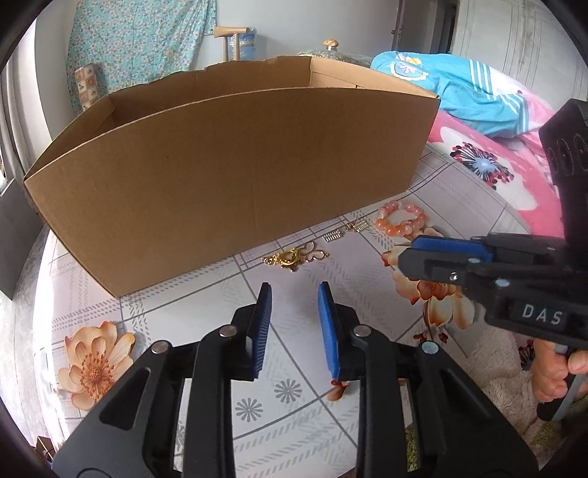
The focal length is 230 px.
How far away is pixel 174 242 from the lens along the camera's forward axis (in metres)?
0.125

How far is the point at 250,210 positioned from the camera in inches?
5.49

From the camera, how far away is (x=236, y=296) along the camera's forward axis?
0.472ft

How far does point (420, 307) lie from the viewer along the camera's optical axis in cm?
14.2

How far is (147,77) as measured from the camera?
1.254m

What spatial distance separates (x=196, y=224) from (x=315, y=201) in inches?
3.43

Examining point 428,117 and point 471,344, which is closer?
point 471,344

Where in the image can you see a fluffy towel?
(504, 371)

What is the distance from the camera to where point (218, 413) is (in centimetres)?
4.2

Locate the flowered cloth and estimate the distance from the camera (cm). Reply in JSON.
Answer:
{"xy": [301, 397], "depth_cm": 10.3}

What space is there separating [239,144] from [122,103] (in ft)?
0.797

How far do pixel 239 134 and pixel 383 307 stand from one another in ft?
0.460

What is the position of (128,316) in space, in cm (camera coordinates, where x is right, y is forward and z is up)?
(-12.1, 12.2, -5.9)

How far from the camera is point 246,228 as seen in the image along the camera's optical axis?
150mm

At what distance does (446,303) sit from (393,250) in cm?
6.5

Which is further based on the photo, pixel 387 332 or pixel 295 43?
pixel 295 43

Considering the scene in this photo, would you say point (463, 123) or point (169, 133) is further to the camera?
point (463, 123)

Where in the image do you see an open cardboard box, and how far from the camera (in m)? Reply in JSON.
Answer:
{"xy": [228, 162], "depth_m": 0.108}

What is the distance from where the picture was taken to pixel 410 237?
0.187 meters

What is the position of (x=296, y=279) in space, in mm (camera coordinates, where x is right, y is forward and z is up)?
(1, 155, -32)
